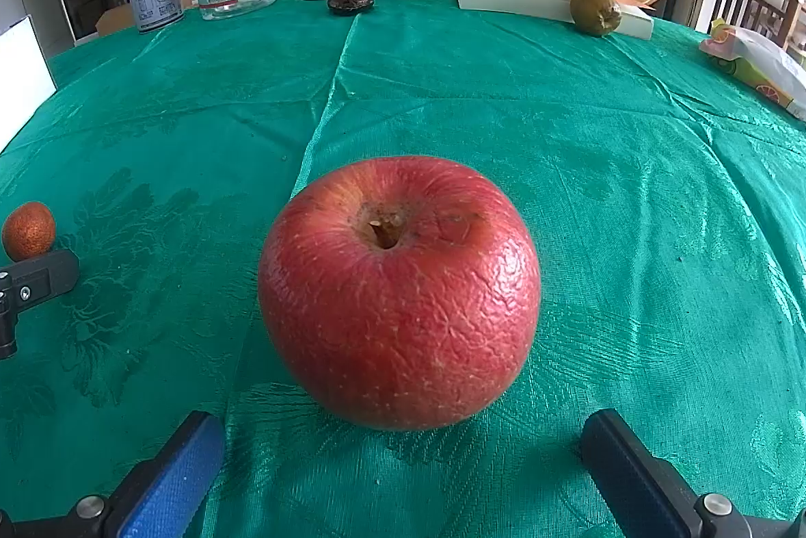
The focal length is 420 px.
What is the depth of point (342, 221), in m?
0.089
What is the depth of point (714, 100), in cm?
25.1
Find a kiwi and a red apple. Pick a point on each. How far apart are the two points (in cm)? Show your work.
Kiwi: at (597, 16), depth ~ 28.4 cm
Red apple: at (400, 269), depth ~ 7.9 cm
Difference in the image plane ~ 29.7 cm
Depth difference = 28.4 - 7.9 = 20.5 cm
Total distance = sqrt(difference in the image plane**2 + depth difference**2) = sqrt(29.7**2 + 20.5**2) = 36.1 cm
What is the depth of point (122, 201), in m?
0.174
